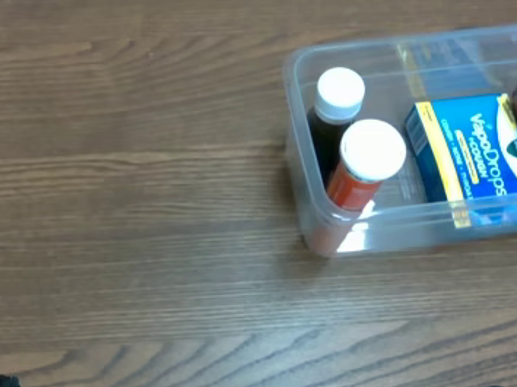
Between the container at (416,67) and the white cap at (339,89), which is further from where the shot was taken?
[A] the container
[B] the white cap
[A]
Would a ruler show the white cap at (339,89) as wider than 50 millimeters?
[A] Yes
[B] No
[B]
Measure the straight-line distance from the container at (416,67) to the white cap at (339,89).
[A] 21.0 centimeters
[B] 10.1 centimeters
[B]
